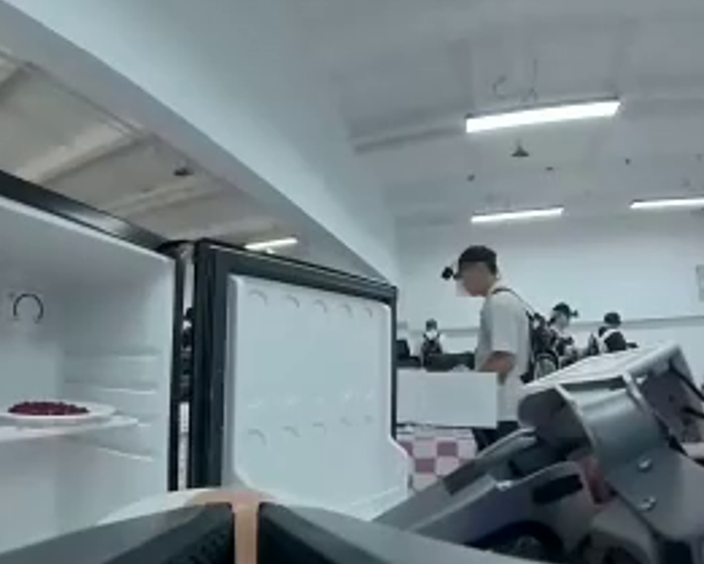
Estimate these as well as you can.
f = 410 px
How far does point <79, 174> lie from the point of view of this shot (metres)?
3.93
Hey, which is nearer the camera, point <438, 66> or point <279, 465>?
point <279, 465>
Along the viewing direction, how far away is point <602, 425> (metres)?
0.15
How much distance separates the camera from point <95, 90> (metres)?
1.36
Say whether point <279, 95> sits closer to the lens than point <405, 171> does.
Yes.
How far is it from point <405, 171> over to point <279, 465> (metres)?
5.00
How far is point <438, 66> located from point <79, 174> (metres)?
3.97
